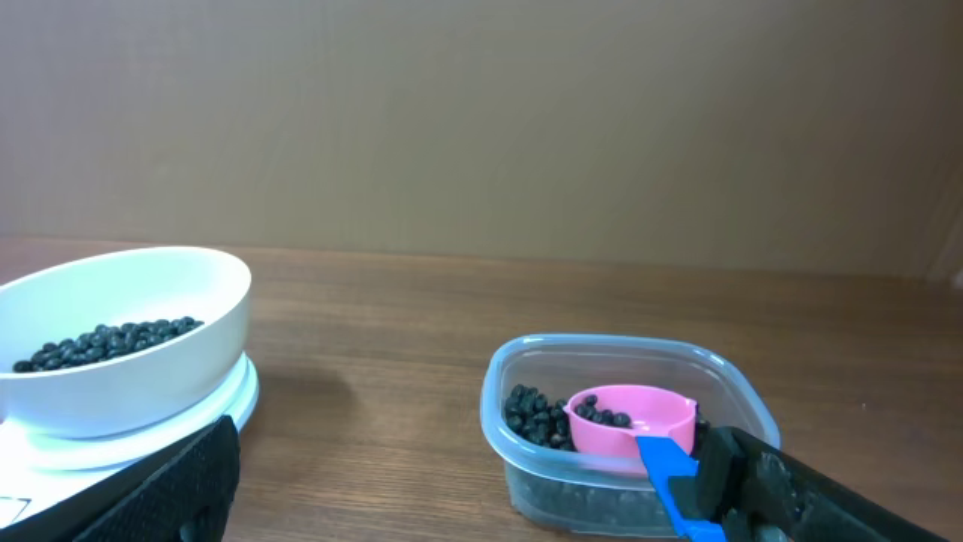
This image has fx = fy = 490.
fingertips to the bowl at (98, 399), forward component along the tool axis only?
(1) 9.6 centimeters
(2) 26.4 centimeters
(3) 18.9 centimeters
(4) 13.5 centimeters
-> 4
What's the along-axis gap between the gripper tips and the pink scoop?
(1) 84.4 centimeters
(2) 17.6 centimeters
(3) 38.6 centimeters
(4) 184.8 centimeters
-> 2
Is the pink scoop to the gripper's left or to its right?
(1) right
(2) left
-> 1
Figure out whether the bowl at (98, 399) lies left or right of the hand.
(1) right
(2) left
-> 2
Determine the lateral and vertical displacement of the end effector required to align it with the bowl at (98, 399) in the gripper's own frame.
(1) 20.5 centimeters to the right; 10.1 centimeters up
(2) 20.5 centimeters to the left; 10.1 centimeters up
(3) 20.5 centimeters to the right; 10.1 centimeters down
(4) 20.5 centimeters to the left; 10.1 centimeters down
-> 4
